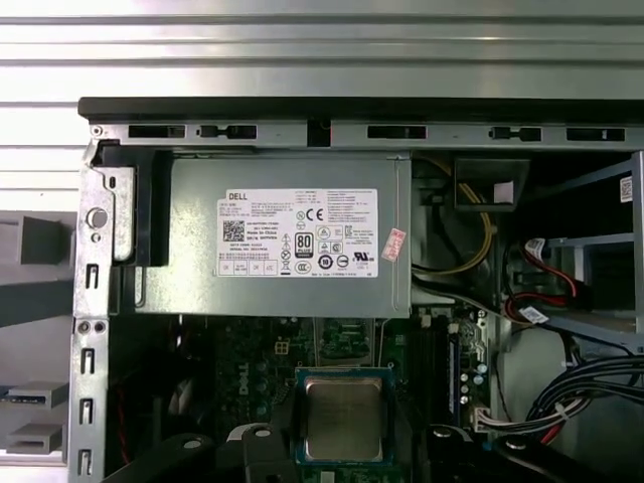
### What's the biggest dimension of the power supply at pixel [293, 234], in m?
It's 0.110 metres long.

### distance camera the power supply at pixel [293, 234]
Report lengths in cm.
Its depth is about 19.2 centimetres.

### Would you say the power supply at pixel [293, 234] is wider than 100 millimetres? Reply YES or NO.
NO.

